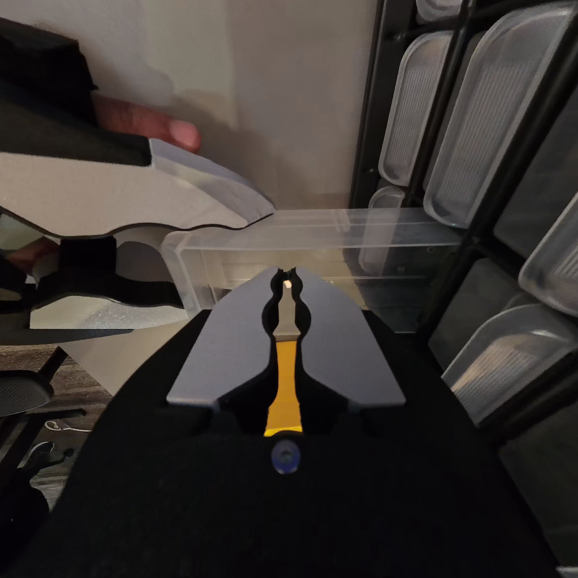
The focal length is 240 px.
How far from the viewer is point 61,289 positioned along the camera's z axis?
9.8cm

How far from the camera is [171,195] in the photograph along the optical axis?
0.272 ft

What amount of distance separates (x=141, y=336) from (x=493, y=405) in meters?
0.295

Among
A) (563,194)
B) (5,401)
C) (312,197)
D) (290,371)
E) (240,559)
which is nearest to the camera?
(240,559)

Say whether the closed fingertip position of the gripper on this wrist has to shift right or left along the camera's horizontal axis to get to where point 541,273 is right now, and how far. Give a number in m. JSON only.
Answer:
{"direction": "right", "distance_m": 0.060}

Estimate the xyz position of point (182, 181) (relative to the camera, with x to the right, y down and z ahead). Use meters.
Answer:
(-0.035, -0.036, 0.081)

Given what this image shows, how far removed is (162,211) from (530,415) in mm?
135

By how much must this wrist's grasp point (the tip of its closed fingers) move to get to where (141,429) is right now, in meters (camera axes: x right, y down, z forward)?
(-0.034, 0.043, -0.086)

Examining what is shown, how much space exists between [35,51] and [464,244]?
0.453 ft

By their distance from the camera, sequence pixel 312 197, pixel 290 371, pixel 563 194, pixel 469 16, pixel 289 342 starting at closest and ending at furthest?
pixel 563 194
pixel 469 16
pixel 312 197
pixel 290 371
pixel 289 342

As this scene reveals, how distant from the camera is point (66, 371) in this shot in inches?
56.20

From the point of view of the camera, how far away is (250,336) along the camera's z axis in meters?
0.083

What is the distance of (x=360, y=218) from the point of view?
4.53 inches

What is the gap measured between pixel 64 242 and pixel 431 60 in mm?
176

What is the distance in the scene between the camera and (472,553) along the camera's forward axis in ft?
0.125

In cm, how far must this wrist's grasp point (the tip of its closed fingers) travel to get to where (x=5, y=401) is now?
43.3

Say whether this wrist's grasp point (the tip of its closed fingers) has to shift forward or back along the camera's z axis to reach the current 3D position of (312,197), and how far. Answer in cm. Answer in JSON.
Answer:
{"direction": "forward", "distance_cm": 4.1}

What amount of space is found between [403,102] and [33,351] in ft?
6.393

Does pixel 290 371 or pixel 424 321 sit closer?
pixel 424 321

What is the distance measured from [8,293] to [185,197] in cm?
7.3

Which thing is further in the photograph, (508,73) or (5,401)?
(5,401)

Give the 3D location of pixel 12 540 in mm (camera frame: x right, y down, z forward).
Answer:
(-1692, 1541, 1485)

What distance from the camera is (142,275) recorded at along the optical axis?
0.143 meters

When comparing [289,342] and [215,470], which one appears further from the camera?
[289,342]

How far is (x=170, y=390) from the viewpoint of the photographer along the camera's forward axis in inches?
2.58

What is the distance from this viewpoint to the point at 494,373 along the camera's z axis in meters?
0.076

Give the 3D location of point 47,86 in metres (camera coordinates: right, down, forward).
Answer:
(-0.064, -0.054, 0.064)
